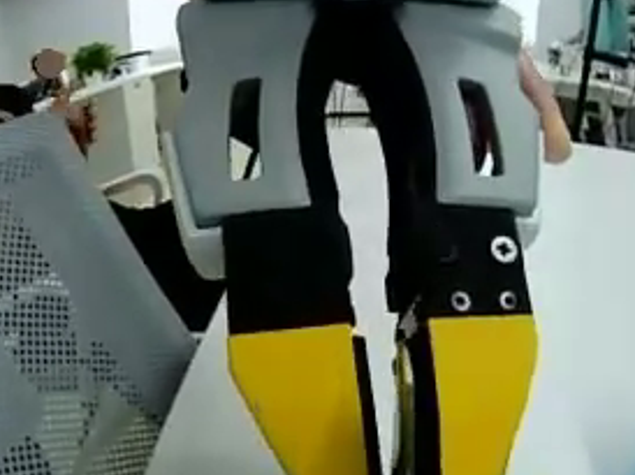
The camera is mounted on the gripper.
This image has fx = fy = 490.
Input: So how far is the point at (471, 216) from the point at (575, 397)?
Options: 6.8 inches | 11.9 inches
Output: 6.8 inches
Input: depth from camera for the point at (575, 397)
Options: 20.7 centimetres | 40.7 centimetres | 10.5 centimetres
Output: 20.7 centimetres
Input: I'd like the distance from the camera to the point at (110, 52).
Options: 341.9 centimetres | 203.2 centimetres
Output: 341.9 centimetres
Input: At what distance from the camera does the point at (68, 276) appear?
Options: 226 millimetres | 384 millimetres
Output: 226 millimetres
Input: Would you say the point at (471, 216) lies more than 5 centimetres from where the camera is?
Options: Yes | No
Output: Yes
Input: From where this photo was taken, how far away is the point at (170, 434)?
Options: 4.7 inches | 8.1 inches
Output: 8.1 inches
